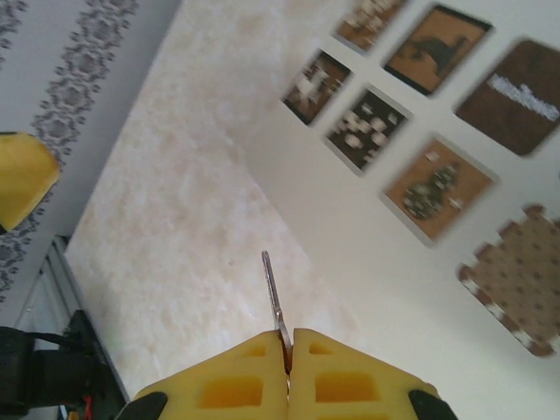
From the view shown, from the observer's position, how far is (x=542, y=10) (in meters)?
0.15

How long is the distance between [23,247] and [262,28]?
564 millimetres

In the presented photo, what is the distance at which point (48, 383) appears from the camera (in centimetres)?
41.0

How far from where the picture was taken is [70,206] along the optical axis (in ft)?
2.23

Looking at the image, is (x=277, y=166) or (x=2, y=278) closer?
(x=277, y=166)

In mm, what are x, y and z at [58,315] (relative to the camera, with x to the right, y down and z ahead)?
(-347, 166, 582)

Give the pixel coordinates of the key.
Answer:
[274,296]

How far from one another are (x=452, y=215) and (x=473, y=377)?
0.06 meters

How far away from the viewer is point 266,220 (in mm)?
340

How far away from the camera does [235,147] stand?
40.0cm

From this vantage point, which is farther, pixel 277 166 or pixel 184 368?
pixel 184 368

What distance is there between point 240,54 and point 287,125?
25.6cm

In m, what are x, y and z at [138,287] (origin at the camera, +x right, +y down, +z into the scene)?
(-0.172, 0.094, 0.452)

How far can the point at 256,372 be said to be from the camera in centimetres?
7.1

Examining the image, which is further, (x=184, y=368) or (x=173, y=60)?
(x=173, y=60)

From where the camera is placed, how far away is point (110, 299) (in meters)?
0.49

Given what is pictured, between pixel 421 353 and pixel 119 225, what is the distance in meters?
0.48

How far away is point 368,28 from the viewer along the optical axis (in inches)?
8.13
